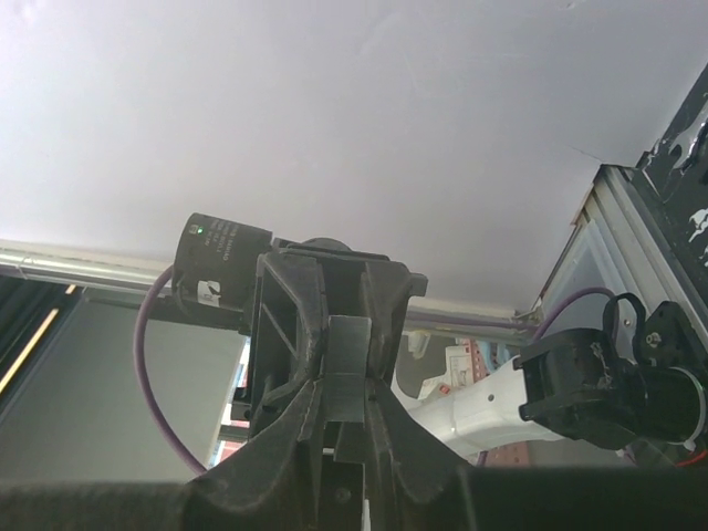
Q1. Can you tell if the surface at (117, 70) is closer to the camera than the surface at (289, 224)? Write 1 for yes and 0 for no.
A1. 1

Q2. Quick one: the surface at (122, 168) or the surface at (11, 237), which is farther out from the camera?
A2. the surface at (11, 237)

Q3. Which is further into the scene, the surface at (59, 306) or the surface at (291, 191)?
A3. the surface at (59, 306)

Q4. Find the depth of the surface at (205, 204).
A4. 67cm

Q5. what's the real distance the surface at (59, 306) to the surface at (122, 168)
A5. 181cm

